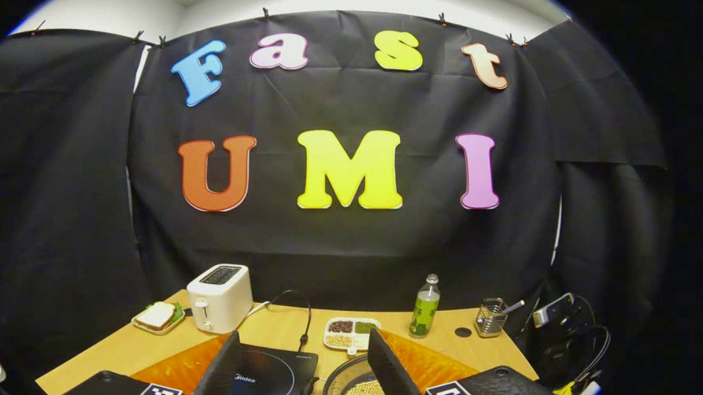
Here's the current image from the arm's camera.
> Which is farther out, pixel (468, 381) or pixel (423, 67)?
pixel (423, 67)
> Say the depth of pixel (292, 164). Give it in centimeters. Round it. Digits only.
80
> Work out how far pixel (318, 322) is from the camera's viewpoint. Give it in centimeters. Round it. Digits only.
63
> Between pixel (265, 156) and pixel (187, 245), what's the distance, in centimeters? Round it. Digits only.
47
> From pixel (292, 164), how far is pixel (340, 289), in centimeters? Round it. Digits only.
50
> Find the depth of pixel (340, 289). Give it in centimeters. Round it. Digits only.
79
